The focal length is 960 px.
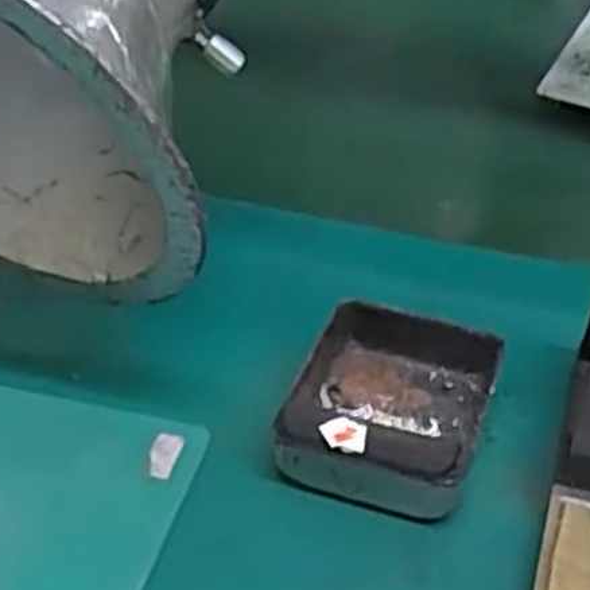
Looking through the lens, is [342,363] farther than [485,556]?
Yes

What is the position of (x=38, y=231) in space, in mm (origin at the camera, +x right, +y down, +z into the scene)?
(-111, -27, 436)

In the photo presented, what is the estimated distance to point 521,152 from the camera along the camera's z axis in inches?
23.00

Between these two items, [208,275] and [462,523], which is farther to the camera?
[208,275]

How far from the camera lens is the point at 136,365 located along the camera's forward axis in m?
0.434

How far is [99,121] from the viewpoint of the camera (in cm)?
43.1

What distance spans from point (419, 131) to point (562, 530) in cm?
32.9

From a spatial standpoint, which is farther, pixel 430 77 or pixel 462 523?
pixel 430 77

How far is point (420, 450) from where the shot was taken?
355mm

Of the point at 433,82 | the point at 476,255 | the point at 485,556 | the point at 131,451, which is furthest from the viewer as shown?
the point at 433,82

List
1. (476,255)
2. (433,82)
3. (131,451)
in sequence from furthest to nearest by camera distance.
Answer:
(433,82), (476,255), (131,451)

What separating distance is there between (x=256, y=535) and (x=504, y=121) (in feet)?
1.130

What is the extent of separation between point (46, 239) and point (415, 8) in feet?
1.344

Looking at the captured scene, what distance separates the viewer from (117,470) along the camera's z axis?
38.6 cm

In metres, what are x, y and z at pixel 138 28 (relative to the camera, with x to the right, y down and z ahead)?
(-0.061, -0.104, 0.401)

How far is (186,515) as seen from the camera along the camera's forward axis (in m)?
0.375

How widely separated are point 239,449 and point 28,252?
0.127 metres

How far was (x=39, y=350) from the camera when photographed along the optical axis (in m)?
0.446

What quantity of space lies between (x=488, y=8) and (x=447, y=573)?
50.4 centimetres

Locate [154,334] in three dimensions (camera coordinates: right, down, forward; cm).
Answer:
(-6.4, 1.9, 44.8)

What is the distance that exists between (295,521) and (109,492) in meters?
0.074

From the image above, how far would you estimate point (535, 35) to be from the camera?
67.7 centimetres

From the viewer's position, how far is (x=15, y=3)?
297 millimetres
